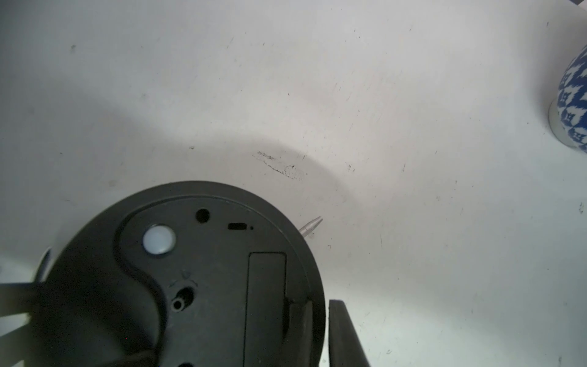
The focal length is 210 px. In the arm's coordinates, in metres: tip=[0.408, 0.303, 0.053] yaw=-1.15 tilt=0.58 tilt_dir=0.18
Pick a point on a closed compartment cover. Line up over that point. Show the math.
Closed compartment cover: at (267, 302)
Where the gripper would land: (291, 275)
Gap right in the picture ≈ -0.015 m
Gap up in the picture ≈ 0.000 m
Picture right, in the arm's axes = (cos(yaw), sin(yaw)) = (cos(-1.15), sin(-1.15)) = (0.408, -0.913)
Picture up, in the arm's axes = (-sin(yaw), cos(yaw)) = (0.913, 0.408)
Move = gap right · picture right + gap up · picture up = -0.015 · (0.408, -0.913) + 0.000 · (0.913, 0.408) = (-0.006, 0.014) m
Goal = tip + move = (0.408, 0.303) + (-0.006, 0.014) = (0.402, 0.317) m
Length of the move = √((-0.006)² + 0.014²) = 0.015 m
Already lined up (within 0.02 m)? 0.015 < 0.02, so yes
